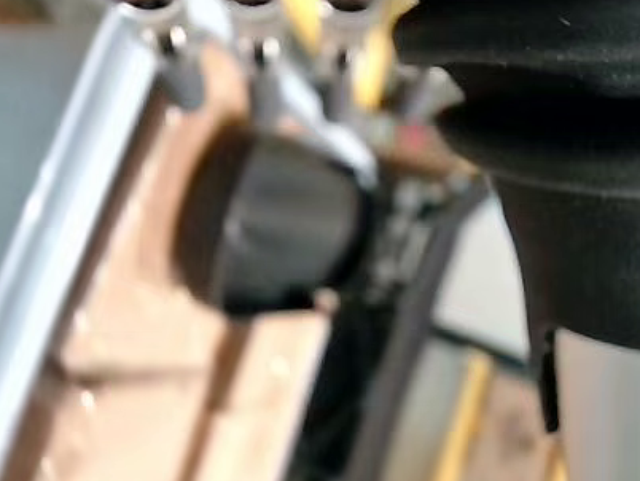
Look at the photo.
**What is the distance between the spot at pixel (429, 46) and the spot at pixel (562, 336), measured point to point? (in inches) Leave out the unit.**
2.0

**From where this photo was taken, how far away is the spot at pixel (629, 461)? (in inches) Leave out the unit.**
3.3

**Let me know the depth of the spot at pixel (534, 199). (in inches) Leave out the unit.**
2.9

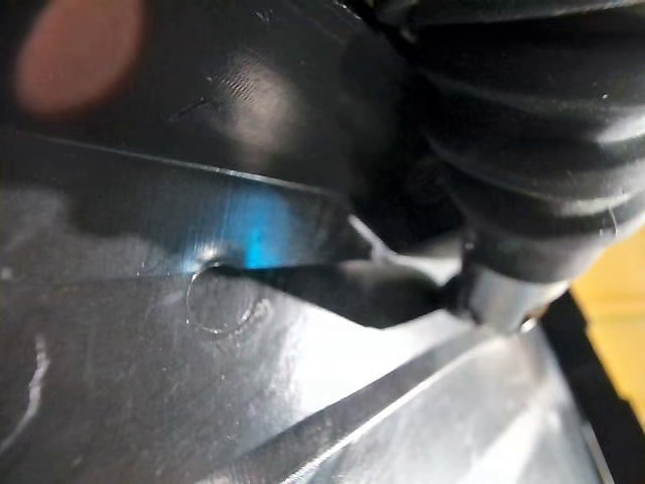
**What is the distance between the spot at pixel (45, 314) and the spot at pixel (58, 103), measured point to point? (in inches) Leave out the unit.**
1.9

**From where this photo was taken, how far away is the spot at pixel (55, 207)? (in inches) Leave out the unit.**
2.8

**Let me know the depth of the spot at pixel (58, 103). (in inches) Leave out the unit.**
2.9

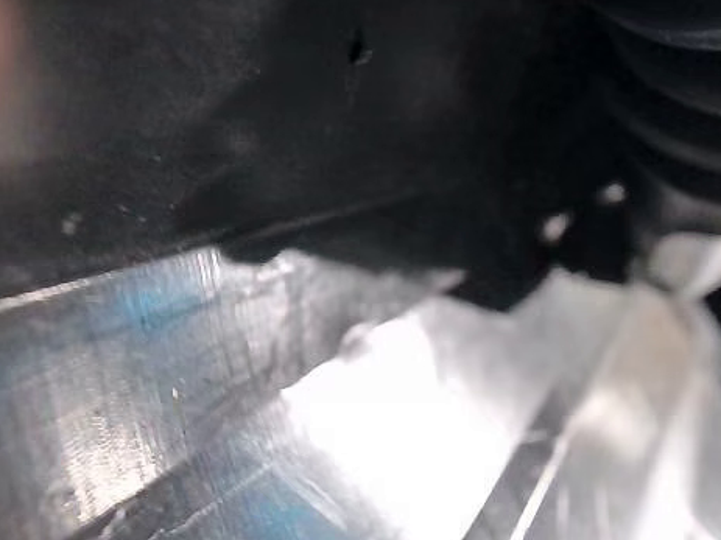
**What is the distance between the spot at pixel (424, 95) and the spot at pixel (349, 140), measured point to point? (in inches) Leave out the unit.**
0.6

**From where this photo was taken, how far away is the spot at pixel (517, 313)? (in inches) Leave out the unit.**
4.2

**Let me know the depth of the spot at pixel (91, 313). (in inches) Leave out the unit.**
2.2

